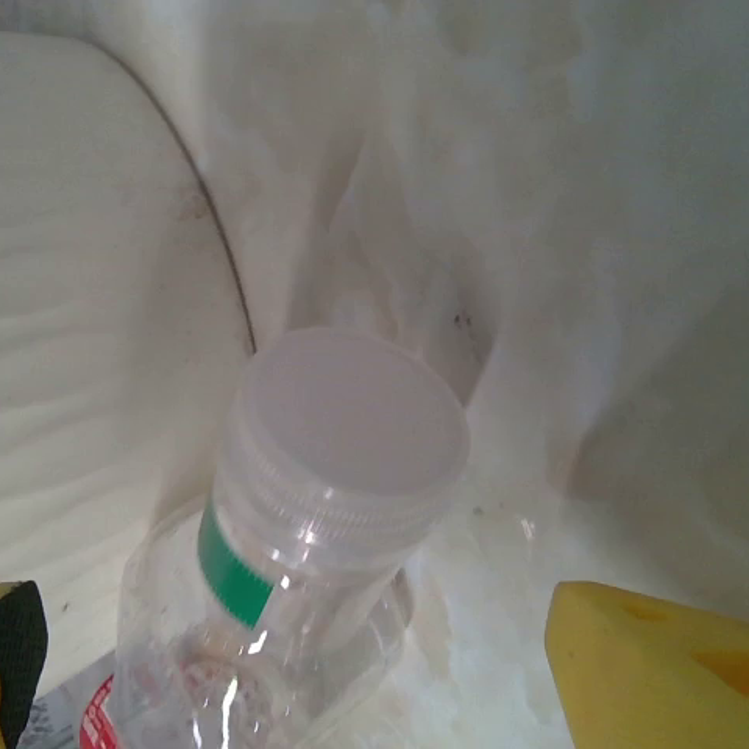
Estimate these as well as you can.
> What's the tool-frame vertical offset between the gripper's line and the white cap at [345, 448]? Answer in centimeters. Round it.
up by 2 centimeters
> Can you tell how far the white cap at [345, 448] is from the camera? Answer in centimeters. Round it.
10 centimeters
